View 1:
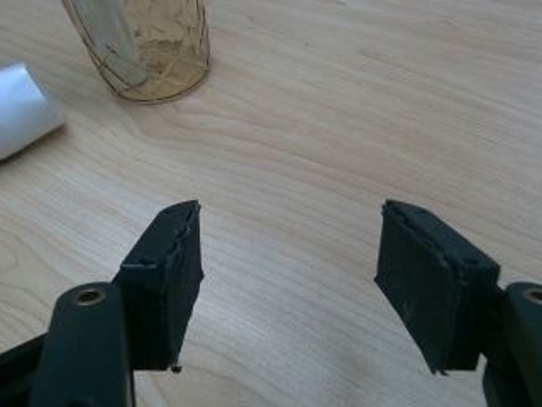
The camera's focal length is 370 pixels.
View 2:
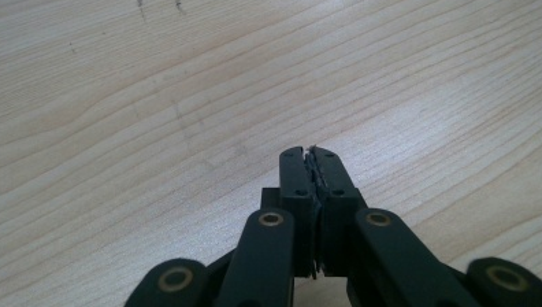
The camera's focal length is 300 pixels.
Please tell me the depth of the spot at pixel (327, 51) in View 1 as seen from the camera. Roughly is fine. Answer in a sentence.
The distance between the lens and the spot at pixel (327, 51) in View 1 is 0.25 m.
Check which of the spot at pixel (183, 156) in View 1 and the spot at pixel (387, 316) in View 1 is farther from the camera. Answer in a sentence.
Of the spot at pixel (183, 156) in View 1 and the spot at pixel (387, 316) in View 1, the more distant from the viewpoint is the spot at pixel (183, 156) in View 1.
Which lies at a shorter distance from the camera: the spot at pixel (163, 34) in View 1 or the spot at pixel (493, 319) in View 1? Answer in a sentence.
Of the spot at pixel (493, 319) in View 1 and the spot at pixel (163, 34) in View 1, the one nearer the lens is the spot at pixel (493, 319) in View 1.
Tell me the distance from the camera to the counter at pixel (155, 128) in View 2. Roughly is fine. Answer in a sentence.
The counter at pixel (155, 128) in View 2 lies at roughly 0.14 m from the camera.
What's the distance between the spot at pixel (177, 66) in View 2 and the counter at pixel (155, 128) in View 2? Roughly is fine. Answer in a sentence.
The vector from the spot at pixel (177, 66) in View 2 to the counter at pixel (155, 128) in View 2 has a length of 0.04 m.
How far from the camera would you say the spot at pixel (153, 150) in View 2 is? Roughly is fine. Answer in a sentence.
The z-distance from the camera to the spot at pixel (153, 150) in View 2 is 0.14 m.
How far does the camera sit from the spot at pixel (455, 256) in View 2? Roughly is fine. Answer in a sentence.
Seen from the camera, the spot at pixel (455, 256) in View 2 lies at a depth of 0.11 m.
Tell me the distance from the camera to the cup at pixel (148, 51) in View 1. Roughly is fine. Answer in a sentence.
The cup at pixel (148, 51) in View 1 lies at roughly 0.20 m from the camera.
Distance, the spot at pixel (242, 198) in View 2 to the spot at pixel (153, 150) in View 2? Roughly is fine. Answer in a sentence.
The vector from the spot at pixel (242, 198) in View 2 to the spot at pixel (153, 150) in View 2 has a length of 0.05 m.
